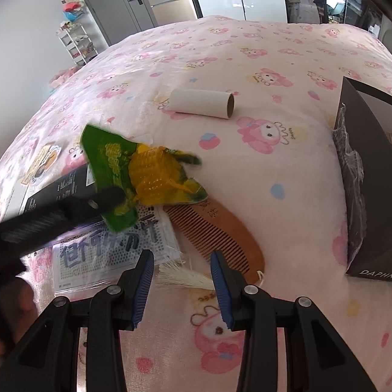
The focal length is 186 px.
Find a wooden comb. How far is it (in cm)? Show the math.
Location: (214, 232)
Edge pixels: (201, 255), (236, 217)
Size in pixels = sqrt((236 - 201)**2 + (255 - 217)**2) = 52 px
Real size ~ 5.0 cm
Distance = focal length * real size / size in pixels = 186 * 5.0 / 52 = 17.9 cm
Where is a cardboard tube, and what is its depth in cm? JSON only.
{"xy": [201, 102], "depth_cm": 24.6}
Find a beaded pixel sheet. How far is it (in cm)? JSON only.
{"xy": [112, 244], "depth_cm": 19.2}
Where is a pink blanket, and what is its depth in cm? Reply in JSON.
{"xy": [289, 168], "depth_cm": 18.6}
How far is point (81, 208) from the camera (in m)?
0.121
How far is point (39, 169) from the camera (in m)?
0.299
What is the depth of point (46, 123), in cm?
47.0
